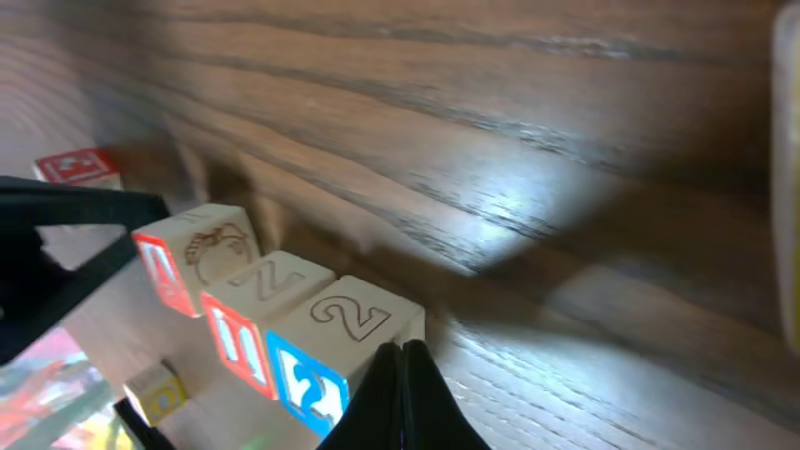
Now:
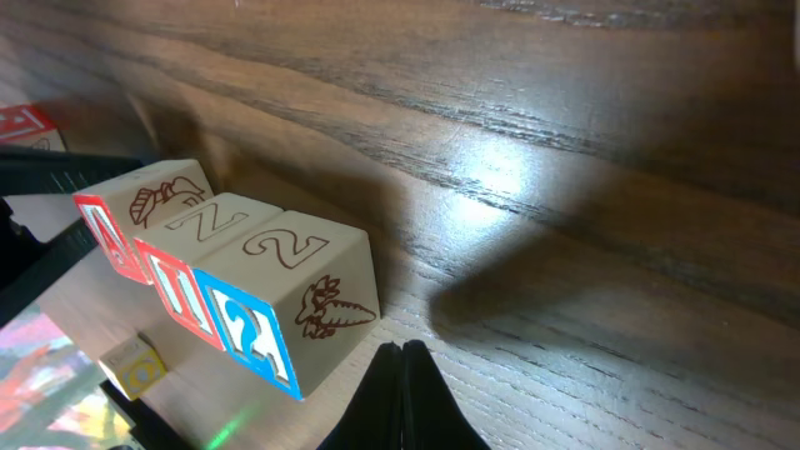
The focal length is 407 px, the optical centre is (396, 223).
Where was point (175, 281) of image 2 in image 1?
[236, 335]
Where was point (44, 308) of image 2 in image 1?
[65, 323]
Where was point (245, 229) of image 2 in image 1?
[303, 290]
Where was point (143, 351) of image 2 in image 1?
[166, 378]
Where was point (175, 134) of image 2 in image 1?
[234, 194]
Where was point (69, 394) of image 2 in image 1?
[76, 411]
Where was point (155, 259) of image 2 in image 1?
[219, 312]
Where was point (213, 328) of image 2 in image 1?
[268, 379]
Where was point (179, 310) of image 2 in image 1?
[234, 359]
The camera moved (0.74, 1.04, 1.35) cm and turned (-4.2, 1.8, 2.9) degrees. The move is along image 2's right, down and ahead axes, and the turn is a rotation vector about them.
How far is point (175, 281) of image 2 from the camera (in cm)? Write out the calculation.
Match in image 1: (236, 335)
Lens distortion: small
Corrected for the turn = (236, 335) rotated by (4.2, -1.8, -2.9) degrees = (229, 313)
Disparity in x = 229 − 175 = 54 px
Pixels from centre = 229 − 396 = -167 px
Depth = (focal length × move right − pixels from centre × move ahead) / disparity = (407 × 0.74 − (-167) × 1.35) / 54 = (301.18 − (-225.45)) / 54 = 526.63 / 54 = 9.8 cm
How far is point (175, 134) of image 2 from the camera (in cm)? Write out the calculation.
Match in image 1: (234, 194)
Lens distortion: small
Corrected for the turn = (234, 194) rotated by (4.2, -1.8, -2.9) degrees = (216, 172)
Disparity in x = 216 − 175 = 41 px
Pixels from centre = 216 − 396 = -180 px
Depth = (focal length × move right − pixels from centre × move ahead) / disparity = (407 × 0.74 − (-180) × 1.35) / 41 = (301.18 − (-243)) / 41 = 544.18 / 41 = 13.3 cm
